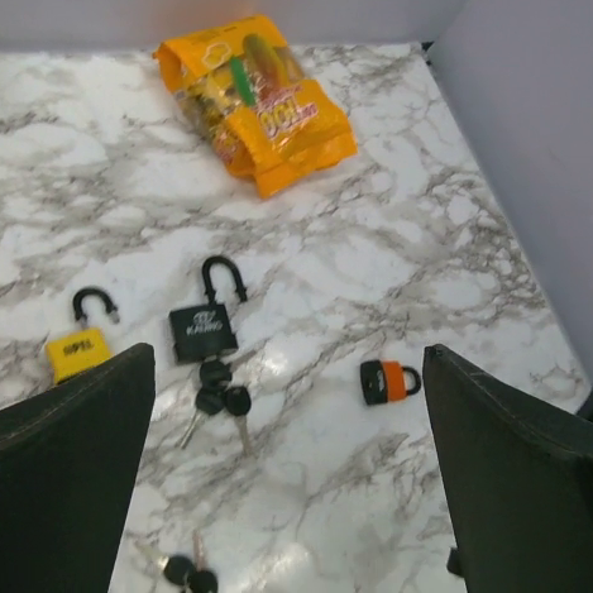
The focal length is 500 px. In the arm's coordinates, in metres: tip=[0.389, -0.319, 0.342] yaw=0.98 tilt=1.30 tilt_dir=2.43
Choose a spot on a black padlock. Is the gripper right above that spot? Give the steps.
Black padlock: at (204, 328)
Going straight down, the gripper lands at: (148, 452)
Offset right in the image ≈ 0.032 m
Offset up in the image ≈ 0.107 m
Image right, in the arm's axes = (cos(yaw), sin(yaw)) = (cos(0.98), sin(0.98)) = (0.557, 0.830)
Image up, in the arm's axes = (-sin(yaw), cos(yaw)) = (-0.830, 0.557)
Move = offset right × image right + offset up × image up = 0.032 × (0.557, 0.830) + 0.107 × (-0.830, 0.557) = (-0.071, 0.086) m
New position = tip + move = (0.389, -0.319) + (-0.071, 0.086) = (0.318, -0.233) m
Distance to move = √((-0.071)² + 0.086²) = 0.112 m
Lined up (within 0.02 m)? 0.112 ≥ 0.02, so no
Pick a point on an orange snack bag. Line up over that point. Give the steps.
Orange snack bag: at (257, 100)
Going straight down, the gripper lands at: (148, 452)
Offset right in the image ≈ 0.057 m
Offset up in the image ≈ 0.344 m
Image right, in the arm's axes = (cos(yaw), sin(yaw)) = (cos(0.98), sin(0.98)) = (0.557, 0.830)
Image up, in the arm's axes = (-sin(yaw), cos(yaw)) = (-0.830, 0.557)
Move = offset right × image right + offset up × image up = 0.057 × (0.557, 0.830) + 0.344 × (-0.830, 0.557) = (-0.254, 0.239) m
New position = tip + move = (0.389, -0.319) + (-0.254, 0.239) = (0.135, -0.080) m
Distance to move = √((-0.254)² + 0.239²) = 0.349 m
Lined up before moving (within 0.02 m)? 0.349 ≥ 0.02, so no
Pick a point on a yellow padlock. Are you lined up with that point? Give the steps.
Yellow padlock: at (79, 352)
Going straight down, the gripper lands at: (148, 452)
Offset right in the image ≈ -0.067 m
Offset up in the image ≈ 0.073 m
Image right, in the arm's axes = (cos(yaw), sin(yaw)) = (cos(0.98), sin(0.98)) = (0.557, 0.830)
Image up, in the arm's axes = (-sin(yaw), cos(yaw)) = (-0.830, 0.557)
Move = offset right × image right + offset up × image up = -0.067 × (0.557, 0.830) + 0.073 × (-0.830, 0.557) = (-0.098, -0.015) m
New position = tip + move = (0.389, -0.319) + (-0.098, -0.015) = (0.291, -0.334) m
Distance to move = √((-0.098)² + (-0.015)²) = 0.099 m
Lined up (within 0.02 m)? 0.099 ≥ 0.02, so no
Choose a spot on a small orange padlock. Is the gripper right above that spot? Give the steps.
Small orange padlock: at (387, 382)
Going straight down, the gripper lands at: (148, 452)
Offset right in the image ≈ 0.225 m
Offset up in the image ≈ 0.075 m
Image right, in the arm's axes = (cos(yaw), sin(yaw)) = (cos(0.98), sin(0.98)) = (0.557, 0.830)
Image up, in the arm's axes = (-sin(yaw), cos(yaw)) = (-0.830, 0.557)
Move = offset right × image right + offset up × image up = 0.225 × (0.557, 0.830) + 0.075 × (-0.830, 0.557) = (0.063, 0.229) m
New position = tip + move = (0.389, -0.319) + (0.063, 0.229) = (0.452, -0.090) m
Distance to move = √(0.063² + 0.229²) = 0.238 m
Lined up (within 0.02 m)? 0.238 ≥ 0.02, so no
